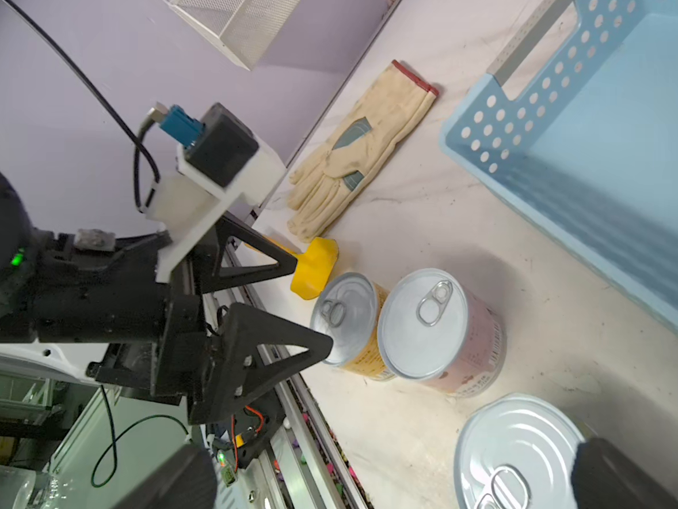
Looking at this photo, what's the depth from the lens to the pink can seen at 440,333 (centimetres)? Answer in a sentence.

Relative to the camera, the pink can seen at 440,333 sits at a depth of 26.2 cm.

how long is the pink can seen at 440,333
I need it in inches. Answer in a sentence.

The object referred to as the pink can seen at 440,333 is roughly 3.7 in long.

